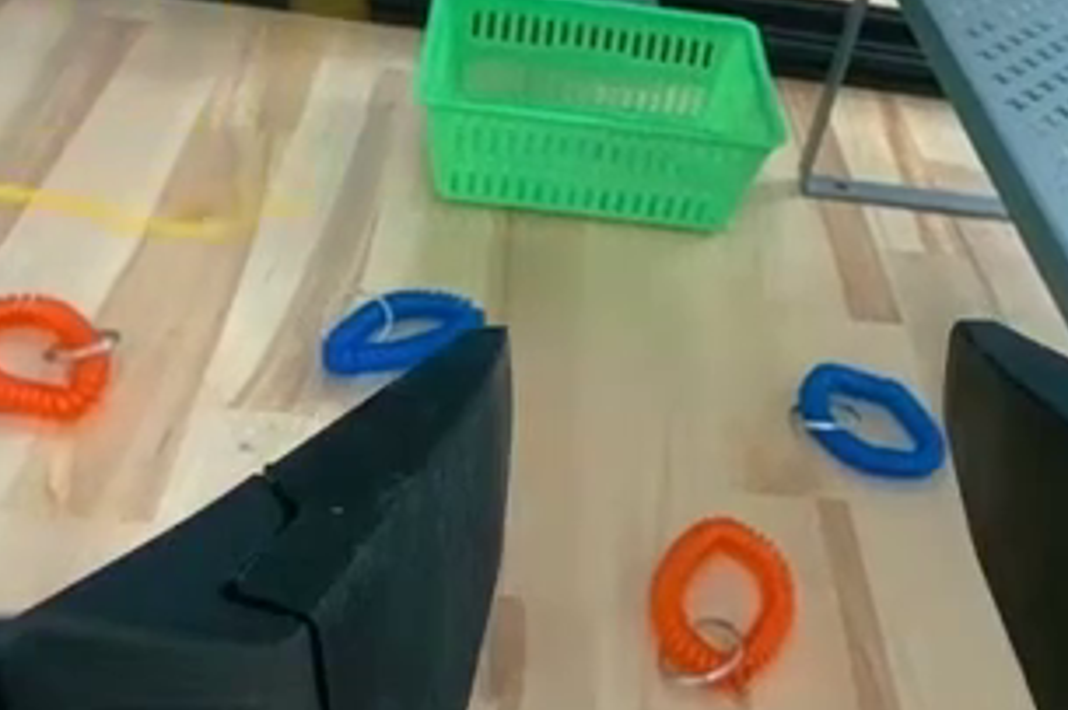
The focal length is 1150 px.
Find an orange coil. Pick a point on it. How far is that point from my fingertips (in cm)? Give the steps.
Where the fingertips would meet: at (754, 390), depth ≈ 10.9 cm
Orange coil: at (709, 662), depth ≈ 32.3 cm
Forward = object depth - fingertip depth = 32.3 - 10.9 = 21.4 cm
Right of the fingertips ≈ 0.8 cm
Down from the fingertips ≈ 11.4 cm
Distance = √(forward² + right² + down²) = √(21.4² + 0.8² + 11.4²) = 24.3 cm
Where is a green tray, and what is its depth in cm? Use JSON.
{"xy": [555, 68], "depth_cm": 55.9}
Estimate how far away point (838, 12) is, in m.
0.669
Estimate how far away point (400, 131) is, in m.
0.525
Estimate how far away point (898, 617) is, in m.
0.353
